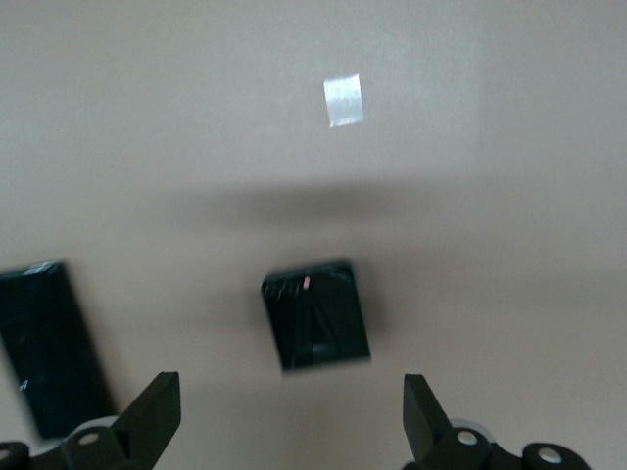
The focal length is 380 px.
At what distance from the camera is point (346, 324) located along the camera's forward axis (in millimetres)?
288

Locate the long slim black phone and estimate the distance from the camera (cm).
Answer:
(50, 348), 31.6 cm

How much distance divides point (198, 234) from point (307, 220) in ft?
0.28

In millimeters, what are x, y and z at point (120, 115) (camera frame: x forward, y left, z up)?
(271, 141, 89)

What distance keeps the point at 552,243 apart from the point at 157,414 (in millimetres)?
288

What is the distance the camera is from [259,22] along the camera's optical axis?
0.25 metres

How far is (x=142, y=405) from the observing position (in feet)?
0.40

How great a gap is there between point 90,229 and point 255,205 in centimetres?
13.2

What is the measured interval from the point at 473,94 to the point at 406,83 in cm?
4.8

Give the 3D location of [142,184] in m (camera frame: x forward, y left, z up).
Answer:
(0.284, 0.131, 0.041)

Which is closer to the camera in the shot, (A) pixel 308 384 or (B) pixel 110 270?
(B) pixel 110 270

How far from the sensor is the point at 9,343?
1.039 feet

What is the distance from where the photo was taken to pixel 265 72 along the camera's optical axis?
26.2 centimetres

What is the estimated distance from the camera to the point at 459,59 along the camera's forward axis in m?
0.26

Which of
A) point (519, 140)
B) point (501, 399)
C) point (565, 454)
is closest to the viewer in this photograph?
point (565, 454)

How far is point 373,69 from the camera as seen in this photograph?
0.26 meters

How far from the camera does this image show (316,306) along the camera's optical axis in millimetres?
286

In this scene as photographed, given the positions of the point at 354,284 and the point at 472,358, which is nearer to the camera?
the point at 354,284
